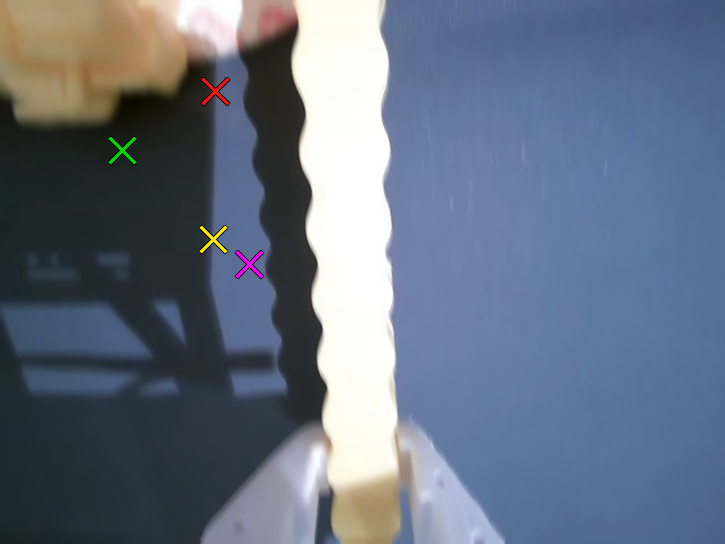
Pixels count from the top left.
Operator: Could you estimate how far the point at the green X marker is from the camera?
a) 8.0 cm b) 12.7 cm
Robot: b
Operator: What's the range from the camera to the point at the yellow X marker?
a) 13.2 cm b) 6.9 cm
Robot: a
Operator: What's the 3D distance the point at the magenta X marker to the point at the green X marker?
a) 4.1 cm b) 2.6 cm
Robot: a
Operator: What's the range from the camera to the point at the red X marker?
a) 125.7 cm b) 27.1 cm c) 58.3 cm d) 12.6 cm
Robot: d
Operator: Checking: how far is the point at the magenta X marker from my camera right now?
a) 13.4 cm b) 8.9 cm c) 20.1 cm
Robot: a
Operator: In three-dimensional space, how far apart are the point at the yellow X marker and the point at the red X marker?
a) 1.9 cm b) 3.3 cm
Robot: b
